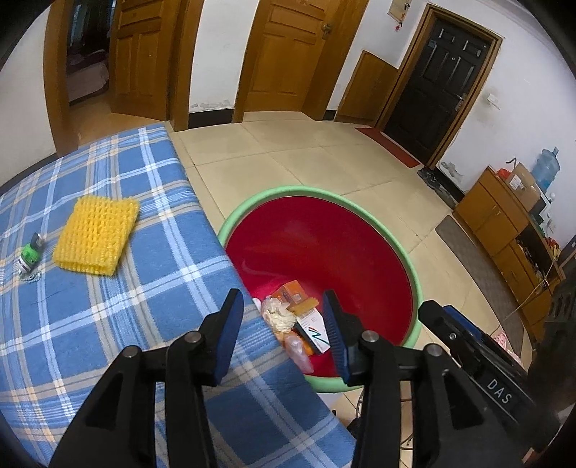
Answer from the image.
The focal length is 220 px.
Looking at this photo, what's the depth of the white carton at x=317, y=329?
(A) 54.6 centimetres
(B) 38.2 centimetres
B
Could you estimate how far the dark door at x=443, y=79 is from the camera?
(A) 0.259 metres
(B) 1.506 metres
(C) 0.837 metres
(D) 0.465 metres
B
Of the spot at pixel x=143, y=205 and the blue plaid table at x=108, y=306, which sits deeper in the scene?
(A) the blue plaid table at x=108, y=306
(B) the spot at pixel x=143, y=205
B
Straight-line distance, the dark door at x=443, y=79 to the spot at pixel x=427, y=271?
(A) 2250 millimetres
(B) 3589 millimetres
A
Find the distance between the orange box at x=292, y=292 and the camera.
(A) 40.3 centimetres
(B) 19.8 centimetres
A
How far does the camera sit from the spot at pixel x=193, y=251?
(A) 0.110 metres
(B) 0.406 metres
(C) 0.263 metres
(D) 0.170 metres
D
